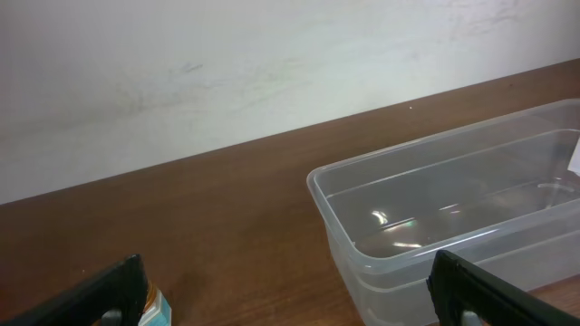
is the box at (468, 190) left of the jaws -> nope
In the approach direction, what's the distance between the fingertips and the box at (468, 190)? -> roughly 0.225 m
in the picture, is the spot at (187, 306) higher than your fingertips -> nope
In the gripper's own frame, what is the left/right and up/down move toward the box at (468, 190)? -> right 0.209 m / down 0.108 m
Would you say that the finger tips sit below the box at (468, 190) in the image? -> yep
